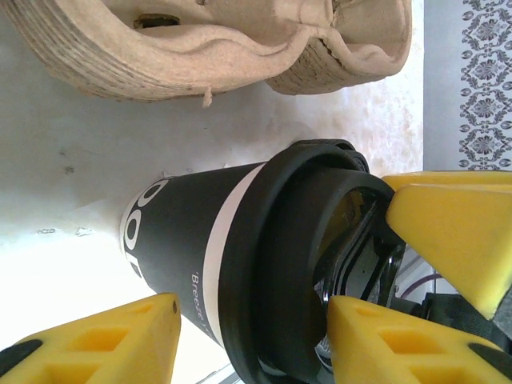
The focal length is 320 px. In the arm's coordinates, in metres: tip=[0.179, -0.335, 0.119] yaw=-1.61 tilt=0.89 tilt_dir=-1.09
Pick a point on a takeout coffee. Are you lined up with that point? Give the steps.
Takeout coffee: pixel (184, 256)
Spot straight below the gripper: (253, 309)
Offset right in the image ≈ -0.006 m
Offset up in the image ≈ 0.013 m
Image right, in the arm's axes = (cos(yaw), sin(yaw)) = (cos(-1.61), sin(-1.61)) = (-0.039, -0.999)
Image up, in the arm's axes = (-sin(yaw), cos(yaw)) = (0.999, -0.039)
Move = offset right × image right + offset up × image up = -0.006 × (-0.039, -0.999) + 0.013 × (0.999, -0.039) = (0.013, 0.005) m
Goal = tip + move = (0.179, -0.335) + (0.013, 0.005) = (0.192, -0.330) m
Length of the move = √(0.013² + 0.005²) = 0.014 m
Lined up (within 0.02 m)? 0.014 < 0.02, so yes
